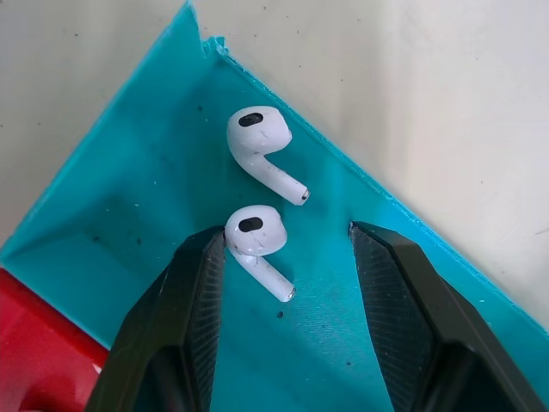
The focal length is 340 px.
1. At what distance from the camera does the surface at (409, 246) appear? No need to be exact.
Close to 8 cm.
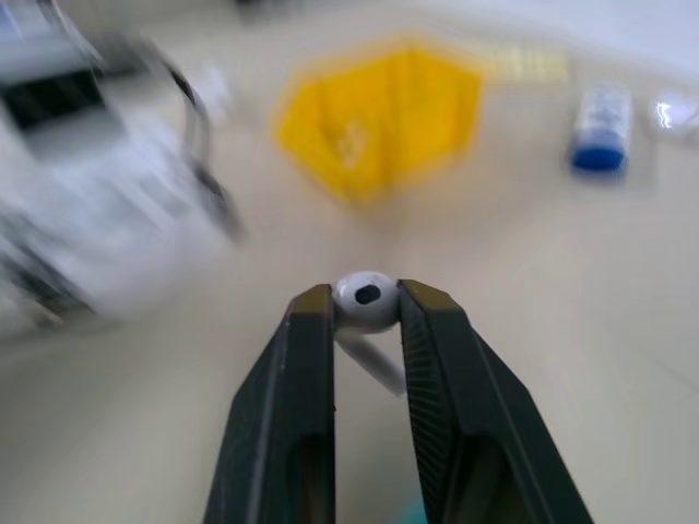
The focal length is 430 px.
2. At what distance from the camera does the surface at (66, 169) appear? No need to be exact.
Close to 14 cm.
